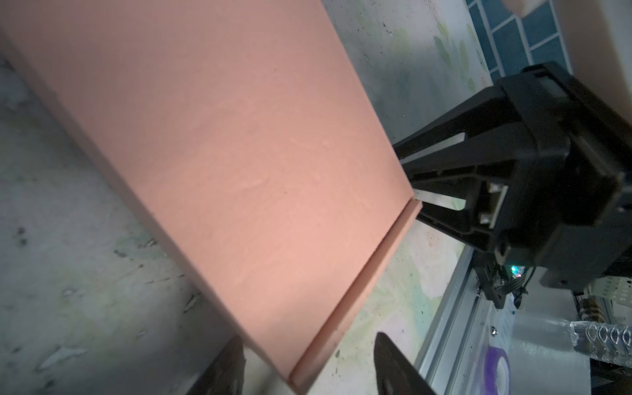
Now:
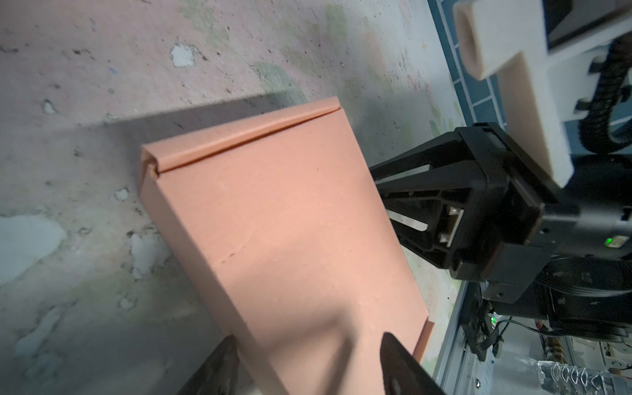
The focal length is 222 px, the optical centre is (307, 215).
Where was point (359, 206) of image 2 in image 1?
moved
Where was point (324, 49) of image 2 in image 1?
out of view
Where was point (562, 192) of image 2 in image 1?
out of view
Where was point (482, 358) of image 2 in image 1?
[500, 306]
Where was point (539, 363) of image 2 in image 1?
[572, 324]
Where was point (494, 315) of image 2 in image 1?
[515, 263]
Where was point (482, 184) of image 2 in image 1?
moved
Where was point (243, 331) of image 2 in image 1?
moved
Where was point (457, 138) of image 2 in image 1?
moved
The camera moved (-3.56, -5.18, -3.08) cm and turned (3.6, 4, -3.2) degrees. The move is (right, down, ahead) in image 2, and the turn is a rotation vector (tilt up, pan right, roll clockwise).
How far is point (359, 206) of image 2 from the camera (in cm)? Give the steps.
Same point in image 1: it moved, so can't triangulate
Depth: about 12.4 cm
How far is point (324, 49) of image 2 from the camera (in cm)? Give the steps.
Same point in image 1: out of view, so can't triangulate
Depth: about 19.7 cm
